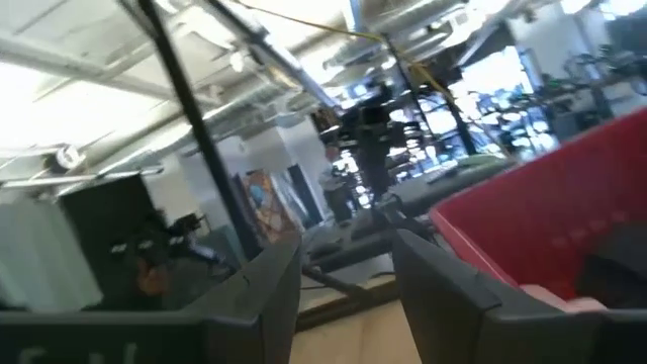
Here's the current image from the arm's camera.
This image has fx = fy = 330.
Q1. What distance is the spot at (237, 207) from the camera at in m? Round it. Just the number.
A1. 0.8

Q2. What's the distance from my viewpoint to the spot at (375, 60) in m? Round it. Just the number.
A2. 6.2

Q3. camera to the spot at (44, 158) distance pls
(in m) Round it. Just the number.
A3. 5.0

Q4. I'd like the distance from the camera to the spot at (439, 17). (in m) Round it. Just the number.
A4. 5.7

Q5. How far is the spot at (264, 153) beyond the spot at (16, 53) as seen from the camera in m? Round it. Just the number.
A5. 3.3

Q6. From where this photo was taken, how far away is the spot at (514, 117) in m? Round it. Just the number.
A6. 5.1

